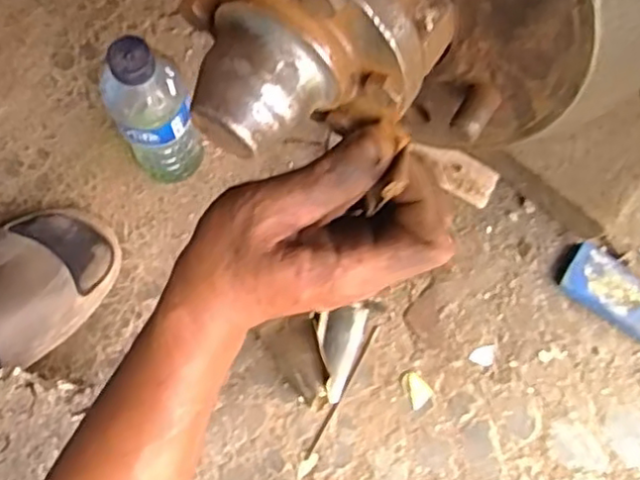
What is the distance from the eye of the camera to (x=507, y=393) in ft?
2.199

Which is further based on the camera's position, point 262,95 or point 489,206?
point 489,206

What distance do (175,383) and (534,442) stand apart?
18.10 inches

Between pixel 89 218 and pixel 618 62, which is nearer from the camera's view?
pixel 618 62

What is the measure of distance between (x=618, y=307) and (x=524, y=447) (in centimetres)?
16.9

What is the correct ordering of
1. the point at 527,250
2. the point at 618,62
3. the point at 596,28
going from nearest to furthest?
the point at 596,28, the point at 618,62, the point at 527,250

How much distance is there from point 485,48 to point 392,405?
0.458 m

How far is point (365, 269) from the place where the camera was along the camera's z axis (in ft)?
0.953

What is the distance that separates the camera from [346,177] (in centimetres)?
29.1

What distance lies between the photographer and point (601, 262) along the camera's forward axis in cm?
69.6

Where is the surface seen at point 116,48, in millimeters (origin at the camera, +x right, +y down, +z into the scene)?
(-145, -136, 461)

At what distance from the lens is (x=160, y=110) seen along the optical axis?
1.653 ft

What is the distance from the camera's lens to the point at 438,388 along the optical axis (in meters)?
0.668

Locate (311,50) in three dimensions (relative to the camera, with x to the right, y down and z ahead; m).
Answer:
(-0.003, -0.074, 0.256)

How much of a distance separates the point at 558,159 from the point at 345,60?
1.510 feet

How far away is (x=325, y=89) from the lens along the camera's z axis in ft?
0.900

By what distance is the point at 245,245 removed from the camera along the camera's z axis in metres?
0.295

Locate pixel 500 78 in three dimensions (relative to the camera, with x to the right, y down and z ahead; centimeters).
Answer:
(7.7, -6.9, 28.3)

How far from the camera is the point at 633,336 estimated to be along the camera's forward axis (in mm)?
683

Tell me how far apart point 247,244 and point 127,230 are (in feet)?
1.341

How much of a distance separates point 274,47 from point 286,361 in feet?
1.363

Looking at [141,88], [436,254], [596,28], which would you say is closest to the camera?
[596,28]
